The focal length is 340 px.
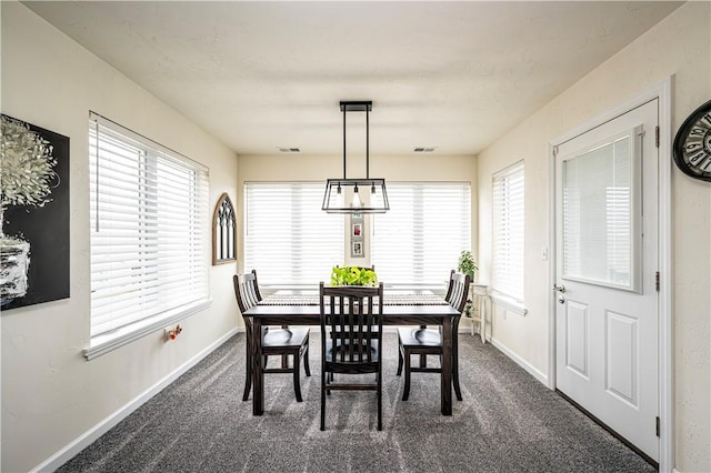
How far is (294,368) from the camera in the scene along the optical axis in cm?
275

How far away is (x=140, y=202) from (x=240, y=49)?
1565 millimetres

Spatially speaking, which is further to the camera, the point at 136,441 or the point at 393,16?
the point at 136,441

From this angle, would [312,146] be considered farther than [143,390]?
Yes

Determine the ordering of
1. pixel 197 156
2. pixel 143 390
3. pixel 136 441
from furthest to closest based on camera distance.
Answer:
pixel 197 156, pixel 143 390, pixel 136 441

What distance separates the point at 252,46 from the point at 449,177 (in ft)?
11.5

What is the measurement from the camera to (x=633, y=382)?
216cm

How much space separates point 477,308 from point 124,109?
4520 millimetres

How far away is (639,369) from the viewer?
2.12m

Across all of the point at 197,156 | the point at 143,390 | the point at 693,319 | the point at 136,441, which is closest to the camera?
the point at 693,319

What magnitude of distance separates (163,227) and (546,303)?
3.63 metres

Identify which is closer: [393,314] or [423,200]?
[393,314]

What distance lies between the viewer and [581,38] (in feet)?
6.90

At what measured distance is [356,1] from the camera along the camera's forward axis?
1773 millimetres

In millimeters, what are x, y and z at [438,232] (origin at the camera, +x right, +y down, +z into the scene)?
(1225, -58, 5039)

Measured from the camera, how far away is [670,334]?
1891mm

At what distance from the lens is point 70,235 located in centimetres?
209

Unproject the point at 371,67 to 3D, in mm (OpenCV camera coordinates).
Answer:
(116, -1217, 2445)

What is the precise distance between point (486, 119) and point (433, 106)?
0.72 meters

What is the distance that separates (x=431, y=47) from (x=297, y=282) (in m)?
3.66

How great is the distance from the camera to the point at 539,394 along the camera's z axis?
116 inches

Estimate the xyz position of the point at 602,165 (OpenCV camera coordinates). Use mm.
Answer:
(1766, -504, 2432)

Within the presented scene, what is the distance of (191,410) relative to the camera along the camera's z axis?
2.69 metres
